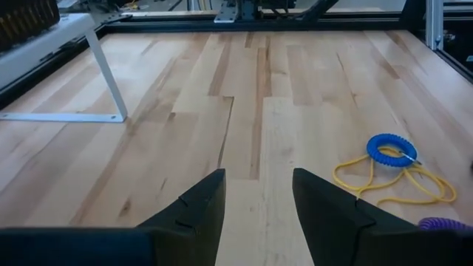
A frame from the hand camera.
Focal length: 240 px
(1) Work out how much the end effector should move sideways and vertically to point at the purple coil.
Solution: 15.8 cm right, then 8.1 cm down.
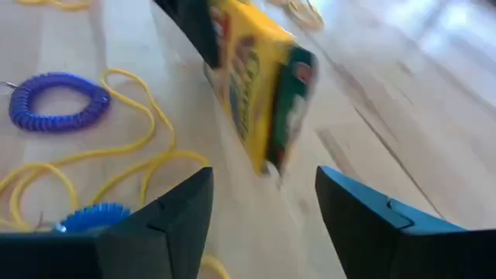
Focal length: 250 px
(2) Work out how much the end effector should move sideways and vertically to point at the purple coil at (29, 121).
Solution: 13.8 cm left, then 1.4 cm up.
